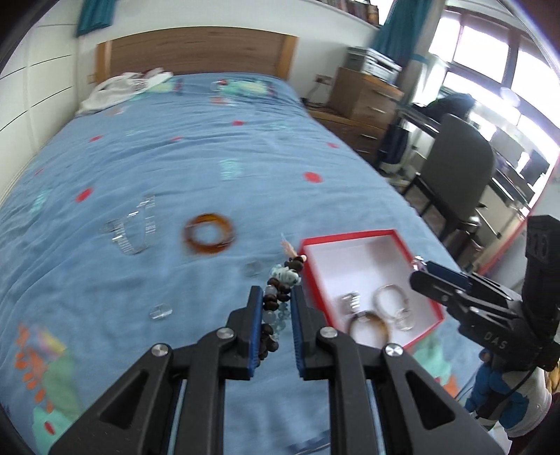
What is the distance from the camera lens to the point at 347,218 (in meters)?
0.434

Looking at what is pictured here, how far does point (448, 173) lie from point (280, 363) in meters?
1.144

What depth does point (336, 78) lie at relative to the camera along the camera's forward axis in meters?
1.504

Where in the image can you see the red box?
(314, 279)

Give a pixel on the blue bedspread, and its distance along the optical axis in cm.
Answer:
(175, 157), 46.6 cm

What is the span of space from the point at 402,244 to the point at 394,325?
0.157 m

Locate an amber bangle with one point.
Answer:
(209, 235)

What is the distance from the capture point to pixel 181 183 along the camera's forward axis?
1.320 feet

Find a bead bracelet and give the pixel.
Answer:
[278,297]

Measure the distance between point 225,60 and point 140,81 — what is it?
26.27 inches

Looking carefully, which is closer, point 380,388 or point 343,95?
point 380,388

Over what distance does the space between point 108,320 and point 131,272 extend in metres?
0.080

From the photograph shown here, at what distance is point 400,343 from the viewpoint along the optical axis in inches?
10.43

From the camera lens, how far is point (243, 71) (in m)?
1.267

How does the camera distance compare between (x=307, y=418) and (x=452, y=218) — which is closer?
(x=307, y=418)

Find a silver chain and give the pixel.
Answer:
[131,231]

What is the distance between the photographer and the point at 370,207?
0.479 meters

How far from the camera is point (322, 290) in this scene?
0.273 metres

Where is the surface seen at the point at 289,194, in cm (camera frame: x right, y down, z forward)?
(2.6, -8.9, 45.1)

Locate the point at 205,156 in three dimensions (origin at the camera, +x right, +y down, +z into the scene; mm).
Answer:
(-181, -198, 493)

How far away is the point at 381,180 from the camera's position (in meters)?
0.637

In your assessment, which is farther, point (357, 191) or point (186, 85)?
point (186, 85)
